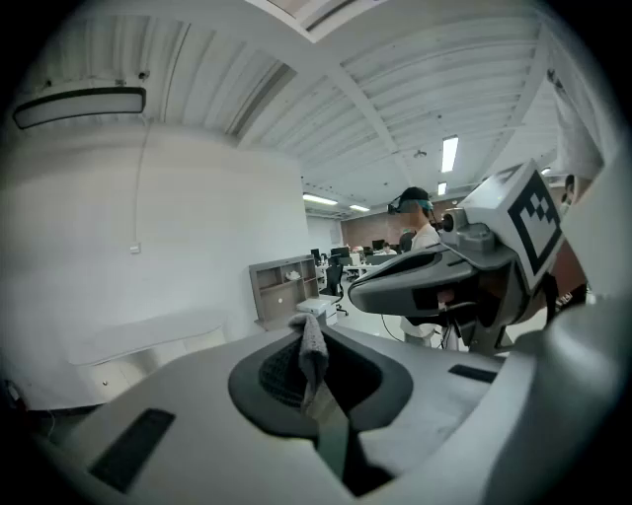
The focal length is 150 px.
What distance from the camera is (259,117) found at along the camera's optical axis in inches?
45.79

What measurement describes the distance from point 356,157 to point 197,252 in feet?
8.734

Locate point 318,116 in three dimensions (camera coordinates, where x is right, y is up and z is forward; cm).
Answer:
(3.5, 162.0, 141.3)

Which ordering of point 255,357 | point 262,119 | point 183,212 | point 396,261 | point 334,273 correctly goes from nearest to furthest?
1. point 255,357
2. point 396,261
3. point 183,212
4. point 262,119
5. point 334,273

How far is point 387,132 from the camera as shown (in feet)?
5.268

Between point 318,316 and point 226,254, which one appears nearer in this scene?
point 226,254

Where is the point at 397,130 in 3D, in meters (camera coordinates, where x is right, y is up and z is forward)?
(1.118, 1.674, 1.552)

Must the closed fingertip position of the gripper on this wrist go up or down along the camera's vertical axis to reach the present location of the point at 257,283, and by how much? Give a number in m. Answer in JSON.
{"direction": "down", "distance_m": 0.262}

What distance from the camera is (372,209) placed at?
14.827ft

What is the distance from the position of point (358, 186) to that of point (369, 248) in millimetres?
1982

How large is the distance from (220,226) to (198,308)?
79.0cm

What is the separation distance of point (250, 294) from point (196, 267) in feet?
1.969

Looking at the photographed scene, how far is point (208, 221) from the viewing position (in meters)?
1.210

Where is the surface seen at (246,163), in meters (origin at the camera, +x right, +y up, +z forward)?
(-0.795, 1.035, 1.482)

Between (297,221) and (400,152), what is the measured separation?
2072 mm

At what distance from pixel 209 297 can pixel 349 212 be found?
4293mm

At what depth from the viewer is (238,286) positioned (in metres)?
1.388

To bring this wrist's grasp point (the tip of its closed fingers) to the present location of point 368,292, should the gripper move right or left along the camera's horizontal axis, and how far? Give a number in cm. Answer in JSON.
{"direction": "right", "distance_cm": 3.4}

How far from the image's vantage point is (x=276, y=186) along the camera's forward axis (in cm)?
177.3

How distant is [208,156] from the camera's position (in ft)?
3.858

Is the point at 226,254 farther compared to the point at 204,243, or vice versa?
the point at 226,254

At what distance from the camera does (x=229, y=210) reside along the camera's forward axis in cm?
135.9

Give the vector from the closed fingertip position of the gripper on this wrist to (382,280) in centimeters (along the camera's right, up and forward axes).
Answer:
(4.6, 3.1, 0.4)

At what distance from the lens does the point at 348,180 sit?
3.075m

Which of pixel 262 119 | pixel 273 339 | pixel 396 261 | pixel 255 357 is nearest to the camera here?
pixel 255 357

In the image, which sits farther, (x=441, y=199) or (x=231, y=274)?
(x=441, y=199)

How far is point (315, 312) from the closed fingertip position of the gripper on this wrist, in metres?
1.564
